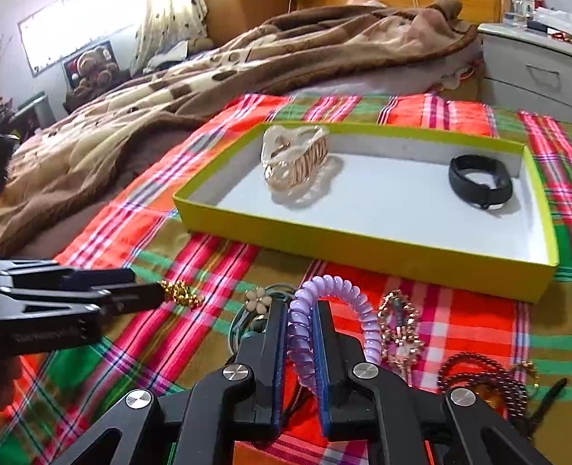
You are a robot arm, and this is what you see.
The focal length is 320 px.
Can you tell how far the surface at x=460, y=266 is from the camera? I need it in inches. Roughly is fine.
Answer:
I'd say 6in.
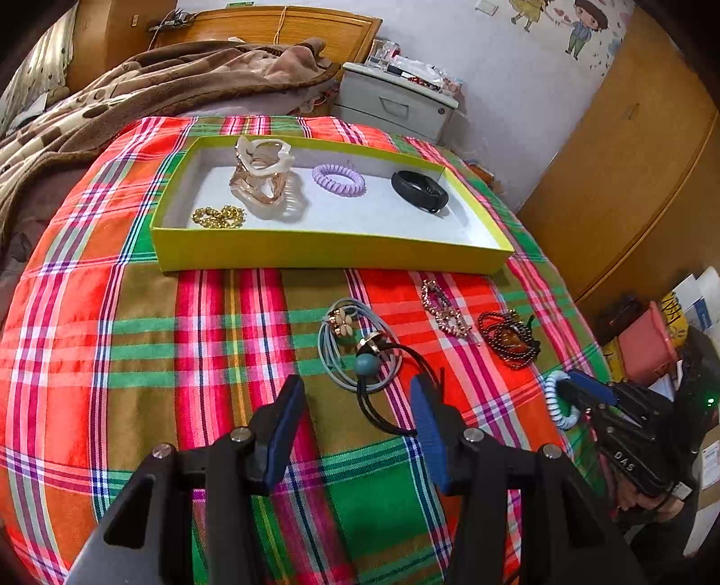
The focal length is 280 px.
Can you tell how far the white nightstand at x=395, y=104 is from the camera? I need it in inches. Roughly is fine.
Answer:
I'd say 29in.
